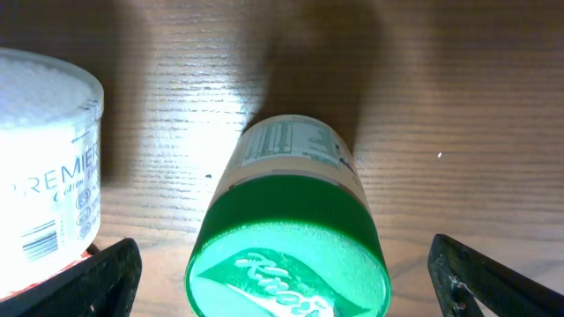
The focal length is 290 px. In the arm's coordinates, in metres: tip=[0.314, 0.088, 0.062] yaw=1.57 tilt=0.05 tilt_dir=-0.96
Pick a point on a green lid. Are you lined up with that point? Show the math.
Green lid: at (286, 259)
Where the gripper would land: (278, 262)
Error right in the picture ≈ 0.003 m
Error up in the picture ≈ 0.010 m
Picture right, in the arm's axes = (cos(yaw), sin(yaw)) = (cos(1.57), sin(1.57)) = (0.001, 1.000)
Picture up, in the arm's axes = (-sin(yaw), cos(yaw)) = (-1.000, 0.001)
Move = error right × picture right + error up × picture up = 0.003 × (0.001, 1.000) + 0.010 × (-1.000, 0.001) = (-0.010, 0.003) m
Target = tip + move = (0.314, 0.088) + (-0.010, 0.003) = (0.304, 0.091) m
Distance to move = √((-0.010)² + 0.003²) = 0.010 m
Lined up (within 0.02 m)? 0.010 < 0.02, so yes
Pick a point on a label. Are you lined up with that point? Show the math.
Label: at (291, 144)
Where the gripper would land: (278, 262)
Error right in the picture ≈ 0.004 m
Error up in the picture ≈ 0.027 m
Picture right, in the arm's axes = (cos(yaw), sin(yaw)) = (cos(1.57), sin(1.57)) = (0.001, 1.000)
Picture up, in the arm's axes = (-sin(yaw), cos(yaw)) = (-1.000, 0.001)
Move = error right × picture right + error up × picture up = 0.004 × (0.001, 1.000) + 0.027 × (-1.000, 0.001) = (-0.027, 0.004) m
Target = tip + move = (0.314, 0.088) + (-0.027, 0.004) = (0.287, 0.092) m
Distance to move = √((-0.027)² + 0.004²) = 0.027 m
Lined up (within 0.02 m)? 0.027 ≥ 0.02, so no
